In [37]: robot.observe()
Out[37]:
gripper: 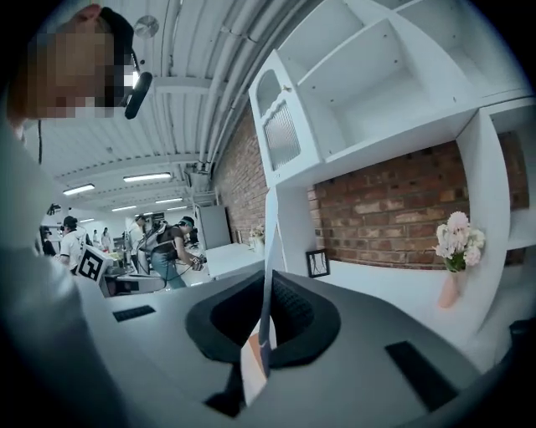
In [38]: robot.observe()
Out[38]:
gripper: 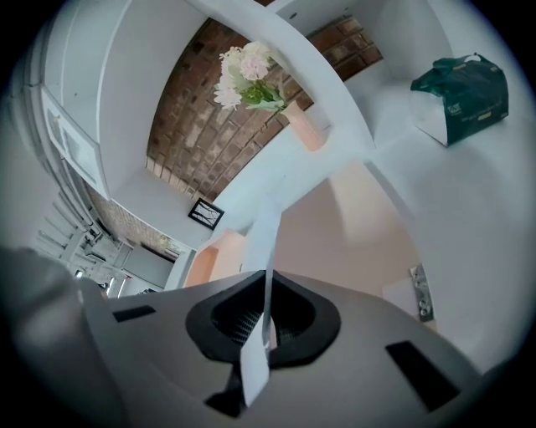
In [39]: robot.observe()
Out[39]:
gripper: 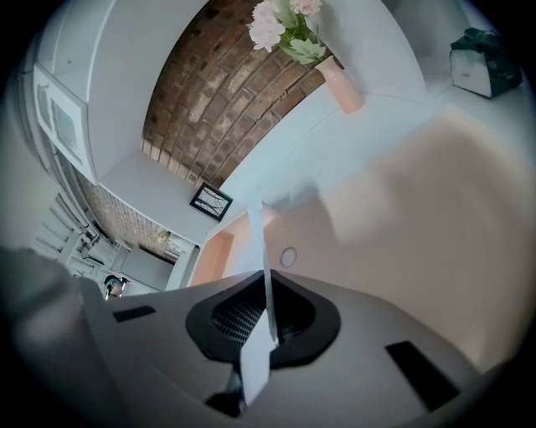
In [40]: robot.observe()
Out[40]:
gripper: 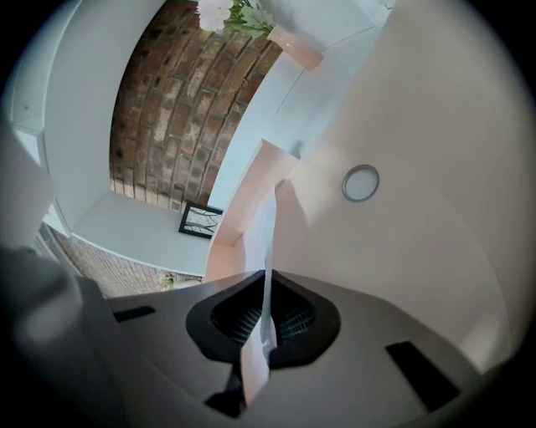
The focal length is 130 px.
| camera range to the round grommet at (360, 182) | 0.08 m |
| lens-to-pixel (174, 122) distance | 0.32 m |
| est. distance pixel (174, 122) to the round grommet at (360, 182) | 0.53 m |
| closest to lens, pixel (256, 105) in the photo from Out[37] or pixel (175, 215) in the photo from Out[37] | Pixel (256, 105) in the photo from Out[37] |
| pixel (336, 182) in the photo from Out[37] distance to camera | 0.62 m |
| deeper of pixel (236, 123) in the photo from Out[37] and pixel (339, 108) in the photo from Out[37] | Pixel (236, 123) in the photo from Out[37] |
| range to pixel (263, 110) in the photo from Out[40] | 0.31 m |
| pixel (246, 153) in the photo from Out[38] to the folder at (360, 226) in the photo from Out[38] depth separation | 0.37 m |
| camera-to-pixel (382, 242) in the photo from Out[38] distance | 0.10 m |
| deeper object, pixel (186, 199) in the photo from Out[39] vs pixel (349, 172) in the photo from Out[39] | Pixel (186, 199) in the photo from Out[39] |
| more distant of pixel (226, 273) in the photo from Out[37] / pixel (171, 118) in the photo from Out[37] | Pixel (171, 118) in the photo from Out[37] |
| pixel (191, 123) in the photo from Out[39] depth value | 0.40 m |
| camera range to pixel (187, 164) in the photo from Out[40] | 0.42 m |
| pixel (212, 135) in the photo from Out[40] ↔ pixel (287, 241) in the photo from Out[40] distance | 0.44 m |
